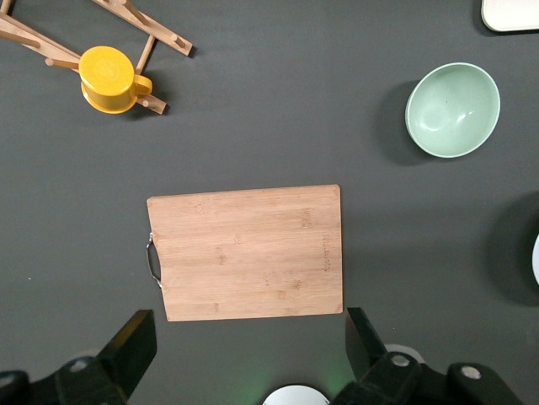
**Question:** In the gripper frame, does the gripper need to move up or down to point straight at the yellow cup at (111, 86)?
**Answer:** up

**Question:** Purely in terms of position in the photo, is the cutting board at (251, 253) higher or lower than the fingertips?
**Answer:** higher

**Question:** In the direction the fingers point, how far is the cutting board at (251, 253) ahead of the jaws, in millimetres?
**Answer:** roughly 409 millimetres

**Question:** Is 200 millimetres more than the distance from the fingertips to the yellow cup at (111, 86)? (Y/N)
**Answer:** N

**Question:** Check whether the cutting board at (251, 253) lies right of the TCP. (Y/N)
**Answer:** N

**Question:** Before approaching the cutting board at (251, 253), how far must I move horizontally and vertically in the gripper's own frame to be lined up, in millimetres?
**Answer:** 27 millimetres to the left / 57 millimetres down

